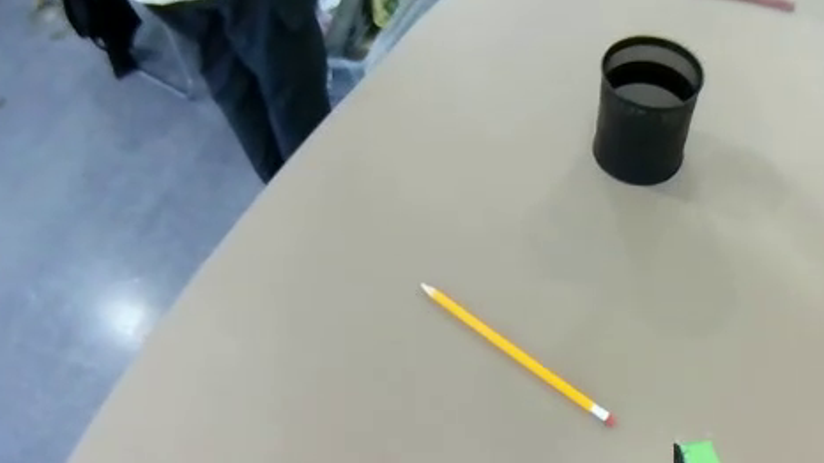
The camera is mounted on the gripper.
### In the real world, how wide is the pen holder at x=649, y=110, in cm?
7.4

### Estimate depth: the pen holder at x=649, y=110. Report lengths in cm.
45.8

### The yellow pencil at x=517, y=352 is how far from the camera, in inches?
18.7

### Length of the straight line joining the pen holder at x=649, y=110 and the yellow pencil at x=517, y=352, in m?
0.208

